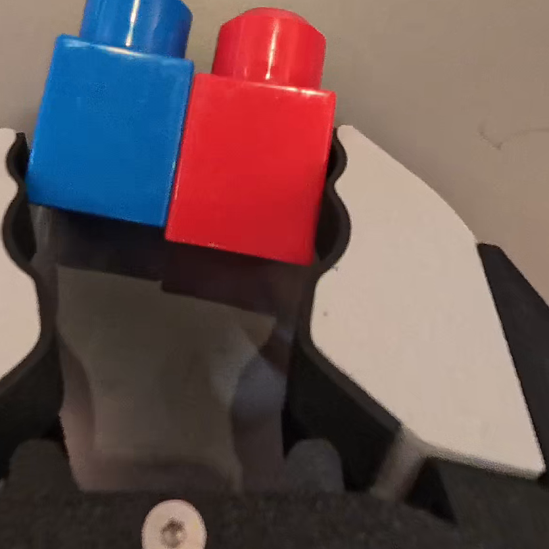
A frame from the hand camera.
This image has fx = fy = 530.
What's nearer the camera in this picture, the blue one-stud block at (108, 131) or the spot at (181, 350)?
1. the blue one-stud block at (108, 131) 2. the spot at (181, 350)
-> 1.
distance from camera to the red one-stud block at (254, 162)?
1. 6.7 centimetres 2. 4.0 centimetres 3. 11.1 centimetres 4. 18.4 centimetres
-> 3.
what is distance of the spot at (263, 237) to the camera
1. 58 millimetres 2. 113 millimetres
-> 2.
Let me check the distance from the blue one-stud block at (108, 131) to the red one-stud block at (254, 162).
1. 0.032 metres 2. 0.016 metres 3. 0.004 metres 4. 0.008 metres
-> 1.
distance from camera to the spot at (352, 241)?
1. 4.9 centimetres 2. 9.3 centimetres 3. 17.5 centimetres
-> 2.
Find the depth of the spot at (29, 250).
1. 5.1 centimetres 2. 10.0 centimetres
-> 2.
